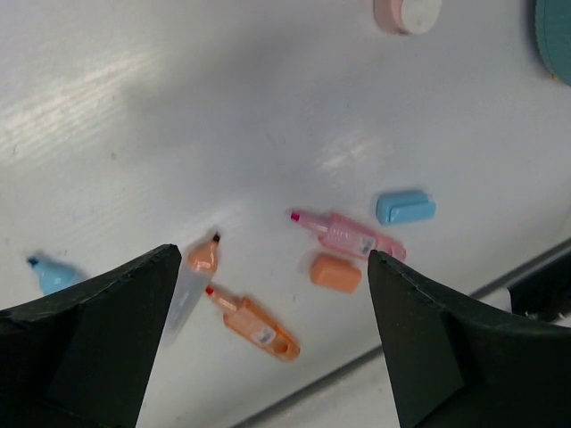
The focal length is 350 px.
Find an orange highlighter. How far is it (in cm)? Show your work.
Pixel: (246, 318)
Endpoints: (242, 335), (262, 309)
Size in pixels = √((262 − 242)² + (335 − 309)²) = 33 px
Physical size ≈ 2.7 cm
Distance = focal length × physical size / size in pixels = 350 × 2.7 / 33 = 28.6 cm
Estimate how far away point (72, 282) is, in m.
0.23
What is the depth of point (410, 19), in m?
0.21
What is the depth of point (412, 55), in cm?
24.1
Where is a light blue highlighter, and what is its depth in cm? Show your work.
Pixel: (401, 207)
Endpoints: (376, 211), (434, 203)
Size in pixels = √((434 − 376)² + (211 − 203)²) = 59 px
Physical size ≈ 4.7 cm
Distance = focal length × physical size / size in pixels = 350 × 4.7 / 59 = 27.9 cm
